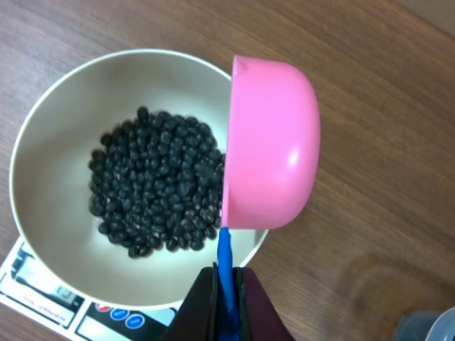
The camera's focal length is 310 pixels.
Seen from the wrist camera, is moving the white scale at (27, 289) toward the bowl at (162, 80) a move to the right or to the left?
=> Right.
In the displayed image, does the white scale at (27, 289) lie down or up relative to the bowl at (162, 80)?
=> Down.
